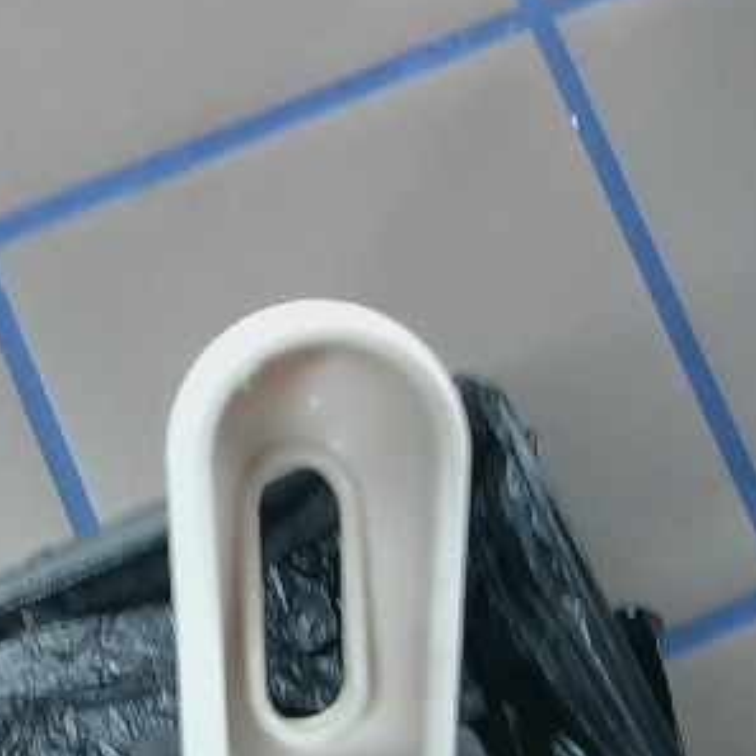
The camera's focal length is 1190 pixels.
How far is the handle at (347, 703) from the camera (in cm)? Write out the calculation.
True size: about 3.1 cm
Endpoints: (182, 703), (454, 703)
Size in pixels = 454 - 182 = 272 px
Distance from the camera = focal length * true size / size in pixels = 1190 * 3.1 / 272 = 13.6 cm
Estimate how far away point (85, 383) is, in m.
0.45
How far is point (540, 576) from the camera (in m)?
0.37
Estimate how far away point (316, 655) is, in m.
0.42
